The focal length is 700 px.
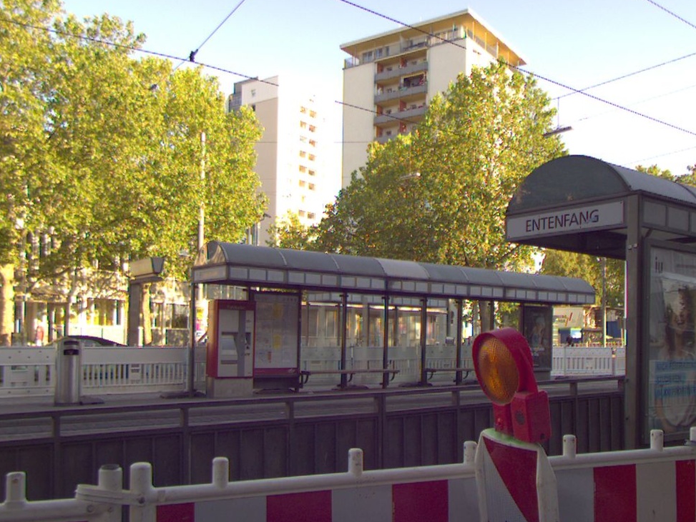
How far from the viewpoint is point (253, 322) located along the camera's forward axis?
50.9ft

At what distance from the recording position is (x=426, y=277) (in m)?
16.6

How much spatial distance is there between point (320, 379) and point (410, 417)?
5.19 metres

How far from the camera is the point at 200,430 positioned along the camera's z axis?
986 cm

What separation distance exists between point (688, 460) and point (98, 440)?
278 inches

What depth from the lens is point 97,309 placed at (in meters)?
51.3

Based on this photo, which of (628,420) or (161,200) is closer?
(628,420)

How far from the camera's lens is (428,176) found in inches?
1771

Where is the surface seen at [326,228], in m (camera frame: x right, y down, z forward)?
(-1.63, -2.36, 54.04)

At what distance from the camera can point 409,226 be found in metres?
50.3

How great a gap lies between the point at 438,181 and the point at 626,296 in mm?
37267

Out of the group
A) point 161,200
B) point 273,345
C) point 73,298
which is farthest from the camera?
point 73,298

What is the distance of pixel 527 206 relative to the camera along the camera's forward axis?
24.9 ft

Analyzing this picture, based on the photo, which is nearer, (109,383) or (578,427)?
(578,427)

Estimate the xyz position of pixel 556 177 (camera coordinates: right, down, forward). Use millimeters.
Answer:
(2152, -814, 7330)

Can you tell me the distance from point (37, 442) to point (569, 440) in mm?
6580

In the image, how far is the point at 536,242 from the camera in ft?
27.1

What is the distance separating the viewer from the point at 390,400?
14804 millimetres

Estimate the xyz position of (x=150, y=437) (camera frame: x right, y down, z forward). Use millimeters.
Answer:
(-2690, 2315, 9446)

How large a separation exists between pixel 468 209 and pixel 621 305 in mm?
36889

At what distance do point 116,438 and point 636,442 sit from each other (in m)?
6.51

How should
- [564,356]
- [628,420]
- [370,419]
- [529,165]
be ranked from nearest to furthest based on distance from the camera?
1. [370,419]
2. [628,420]
3. [529,165]
4. [564,356]
